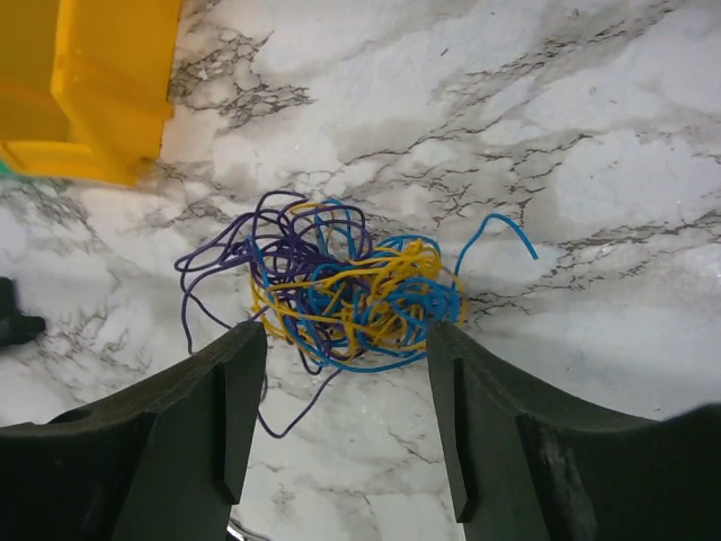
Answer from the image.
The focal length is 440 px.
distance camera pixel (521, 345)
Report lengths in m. 0.208 metres
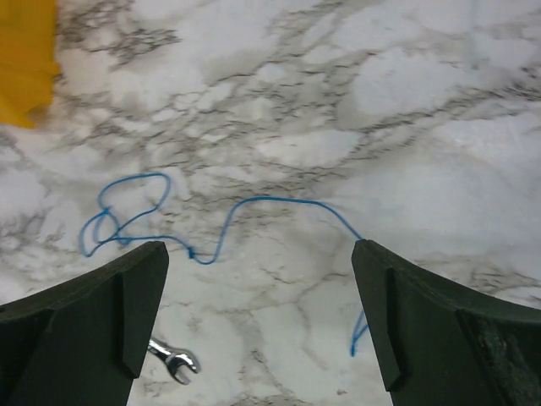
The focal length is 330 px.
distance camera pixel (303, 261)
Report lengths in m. 0.250 metres
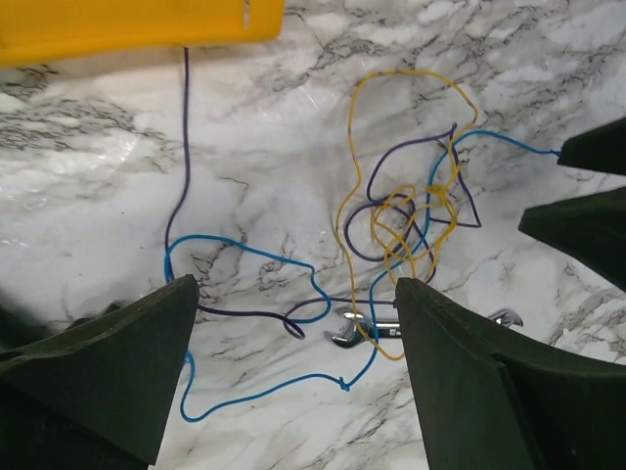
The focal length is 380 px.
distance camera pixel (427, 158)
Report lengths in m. 0.234 metres
